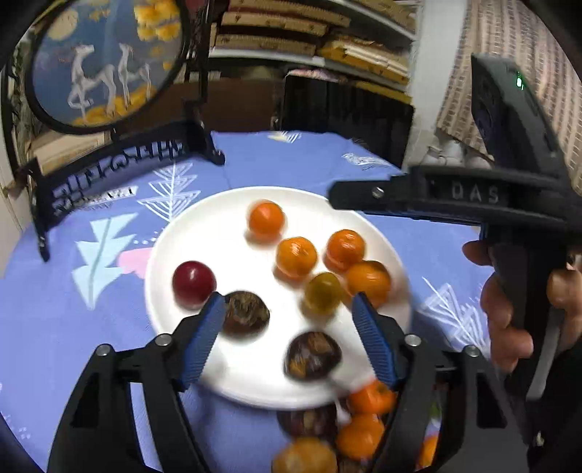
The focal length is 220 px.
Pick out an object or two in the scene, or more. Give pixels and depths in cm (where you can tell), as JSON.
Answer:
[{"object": "round white ceramic plate", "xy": [189, 240], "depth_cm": 22.6}, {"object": "dull yellow-green round fruit", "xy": [323, 292], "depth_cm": 18.1}, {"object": "dark red plum-like fruit", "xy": [194, 282], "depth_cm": 16.6}, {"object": "blue patterned tablecloth", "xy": [73, 328]}]

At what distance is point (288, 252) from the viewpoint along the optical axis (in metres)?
0.209

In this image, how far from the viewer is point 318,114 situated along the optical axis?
1.073 m

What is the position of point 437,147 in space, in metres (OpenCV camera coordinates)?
(1.041, -0.641, 1.206)

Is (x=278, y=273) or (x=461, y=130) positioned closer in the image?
(x=278, y=273)

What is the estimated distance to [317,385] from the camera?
136 mm

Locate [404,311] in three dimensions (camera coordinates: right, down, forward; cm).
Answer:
(10.8, 6.6, 17.9)

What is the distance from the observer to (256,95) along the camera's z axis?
97.4 cm

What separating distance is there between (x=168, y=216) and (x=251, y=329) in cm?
20.8

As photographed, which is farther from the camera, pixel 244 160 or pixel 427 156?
pixel 427 156

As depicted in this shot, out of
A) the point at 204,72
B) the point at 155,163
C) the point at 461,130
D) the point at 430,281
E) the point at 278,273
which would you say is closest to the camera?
the point at 278,273

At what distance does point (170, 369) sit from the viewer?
62 millimetres

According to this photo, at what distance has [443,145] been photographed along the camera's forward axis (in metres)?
1.163

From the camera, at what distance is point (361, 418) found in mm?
114

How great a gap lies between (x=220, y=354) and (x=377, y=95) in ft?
4.862

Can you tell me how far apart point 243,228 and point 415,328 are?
9.12 inches

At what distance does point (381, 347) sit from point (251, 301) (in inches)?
4.52

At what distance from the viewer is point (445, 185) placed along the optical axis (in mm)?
68
